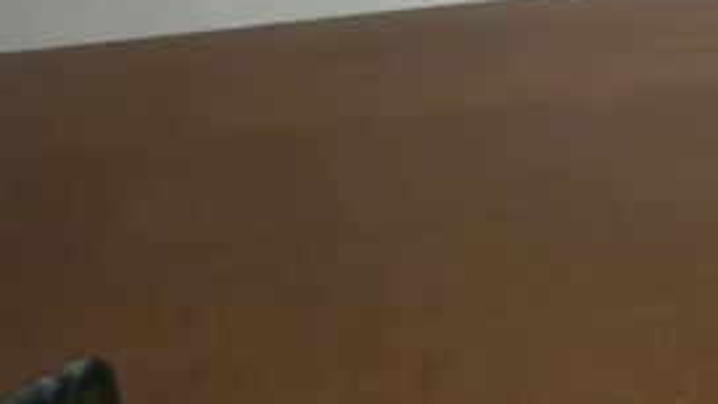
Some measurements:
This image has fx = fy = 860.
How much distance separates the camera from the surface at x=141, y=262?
Around 44 centimetres
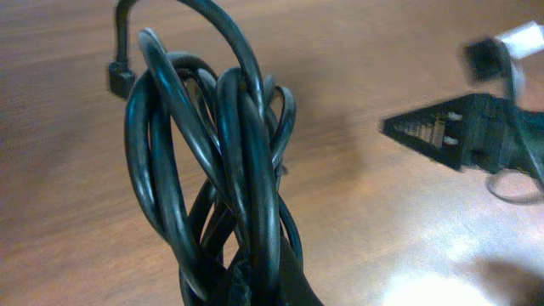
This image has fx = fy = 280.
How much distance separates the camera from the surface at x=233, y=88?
Around 9 centimetres
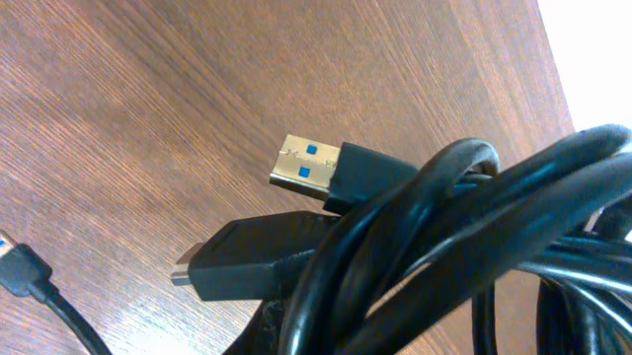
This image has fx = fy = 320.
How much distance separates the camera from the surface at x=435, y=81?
Around 35 centimetres
